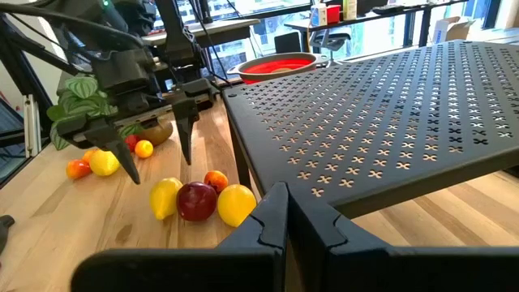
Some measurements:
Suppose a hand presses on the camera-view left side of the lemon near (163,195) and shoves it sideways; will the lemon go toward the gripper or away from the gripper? Toward the gripper.
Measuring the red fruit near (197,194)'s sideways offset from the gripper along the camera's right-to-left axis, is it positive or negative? Positive.
